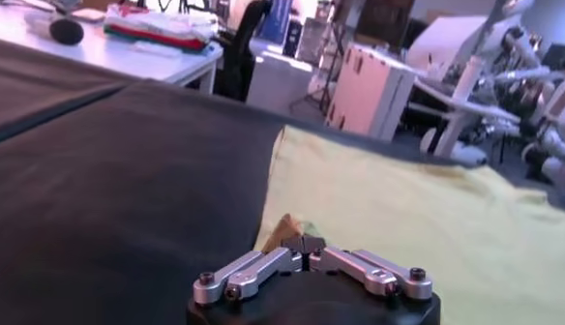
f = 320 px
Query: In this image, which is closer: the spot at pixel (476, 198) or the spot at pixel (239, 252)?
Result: spot at pixel (239, 252)
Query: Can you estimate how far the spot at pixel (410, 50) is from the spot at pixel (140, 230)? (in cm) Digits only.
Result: 315.2
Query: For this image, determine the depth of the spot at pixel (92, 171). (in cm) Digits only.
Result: 34.9
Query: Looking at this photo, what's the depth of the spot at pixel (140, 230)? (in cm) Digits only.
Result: 29.2
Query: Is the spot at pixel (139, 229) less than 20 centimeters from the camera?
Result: no
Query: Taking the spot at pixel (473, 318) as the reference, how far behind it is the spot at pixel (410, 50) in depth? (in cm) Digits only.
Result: 264.0
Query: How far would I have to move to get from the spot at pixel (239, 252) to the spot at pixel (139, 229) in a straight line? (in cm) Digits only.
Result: 9.4
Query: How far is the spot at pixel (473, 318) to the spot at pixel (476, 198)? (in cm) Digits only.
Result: 29.7
